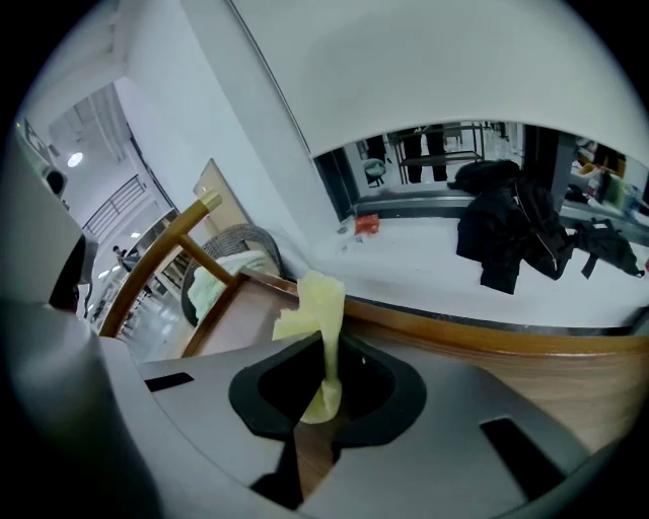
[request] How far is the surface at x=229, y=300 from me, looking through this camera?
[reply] ~210 millimeters
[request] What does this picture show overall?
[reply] A fisheye wrist-camera view shows a gripper by a wooden surface in a bright indoor space, with a basket, dark clothing or bags on a white ledge, and a pale soft item at the jaws.
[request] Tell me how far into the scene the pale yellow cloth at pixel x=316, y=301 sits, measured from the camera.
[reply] ~118 millimeters
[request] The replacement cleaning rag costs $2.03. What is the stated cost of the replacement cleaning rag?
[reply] The replacement cleaning rag costs $2.03.
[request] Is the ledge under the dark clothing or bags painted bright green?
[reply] No, it's white.
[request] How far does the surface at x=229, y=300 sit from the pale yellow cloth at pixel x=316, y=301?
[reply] ~177 millimeters
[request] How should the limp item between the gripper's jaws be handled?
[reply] Pinch it gently and lift it slowly so that it doesn't snag or slip.
